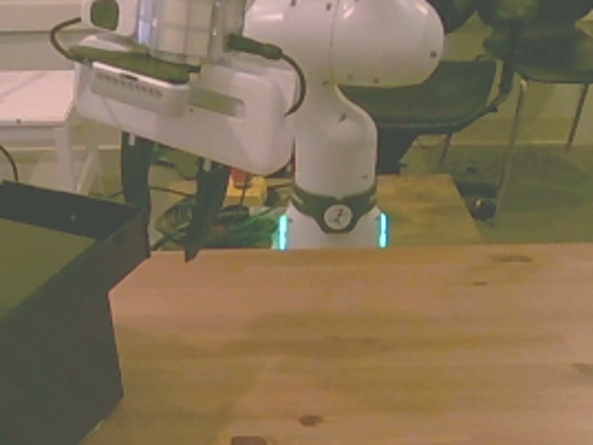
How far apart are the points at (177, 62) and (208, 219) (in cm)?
13.1
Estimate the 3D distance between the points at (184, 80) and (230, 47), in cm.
4.5
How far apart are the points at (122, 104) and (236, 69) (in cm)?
11.6
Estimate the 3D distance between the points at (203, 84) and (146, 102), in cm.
5.9
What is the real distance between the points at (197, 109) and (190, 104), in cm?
0.7
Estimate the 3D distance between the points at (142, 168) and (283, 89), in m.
0.155
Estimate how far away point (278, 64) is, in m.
0.636
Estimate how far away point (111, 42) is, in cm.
68.5
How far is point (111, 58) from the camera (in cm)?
70.3
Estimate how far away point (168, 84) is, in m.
0.682
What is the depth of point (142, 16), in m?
0.643
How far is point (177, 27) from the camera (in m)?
0.630
